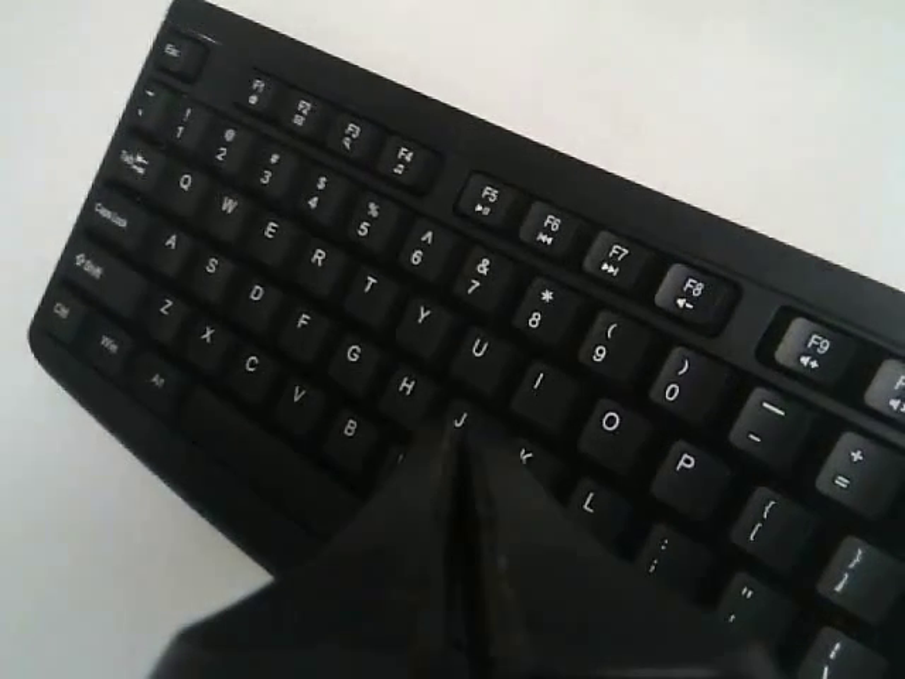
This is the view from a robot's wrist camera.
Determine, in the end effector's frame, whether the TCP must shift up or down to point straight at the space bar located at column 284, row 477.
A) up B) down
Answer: B)
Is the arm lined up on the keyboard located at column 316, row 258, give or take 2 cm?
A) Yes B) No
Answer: B)
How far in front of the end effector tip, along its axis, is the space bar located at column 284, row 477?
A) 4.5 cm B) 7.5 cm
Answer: B)
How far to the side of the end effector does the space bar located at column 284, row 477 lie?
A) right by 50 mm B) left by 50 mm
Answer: B)
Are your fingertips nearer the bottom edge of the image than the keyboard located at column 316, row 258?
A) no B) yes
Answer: B)
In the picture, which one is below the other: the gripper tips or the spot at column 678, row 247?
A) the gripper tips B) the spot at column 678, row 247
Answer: A)
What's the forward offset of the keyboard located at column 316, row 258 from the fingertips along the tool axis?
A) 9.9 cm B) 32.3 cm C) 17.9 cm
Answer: A)
